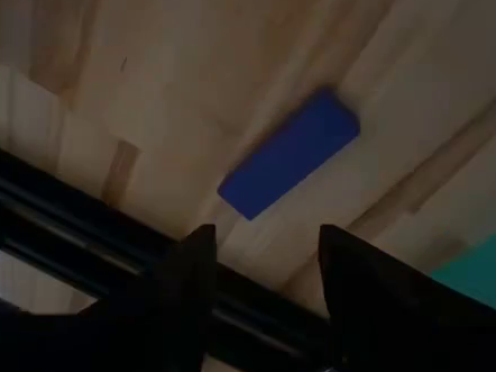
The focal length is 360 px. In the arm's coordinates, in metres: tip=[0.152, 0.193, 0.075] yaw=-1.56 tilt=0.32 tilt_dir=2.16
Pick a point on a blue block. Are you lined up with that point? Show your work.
Blue block: pixel (318, 130)
Where the gripper would land: (297, 154)
Gap right in the image ≈ 0.007 m
Gap up in the image ≈ 0.011 m
Image right, in the arm's axes = (cos(yaw), sin(yaw)) = (cos(-1.56), sin(-1.56)) = (0.011, -1.000)
Image up, in the arm's axes = (-sin(yaw), cos(yaw)) = (1.000, 0.011)
Move = gap right · image right + gap up · image up = 0.007 · (0.011, -1.000) + 0.011 · (1.000, 0.011) = (0.011, -0.007) m
Target = tip + move = (0.152, 0.193) + (0.011, -0.007) = (0.163, 0.186) m
Distance to move = √(0.011² + (-0.007)²) = 0.013 m
Lined up (within 0.02 m)? 0.013 < 0.02, so yes
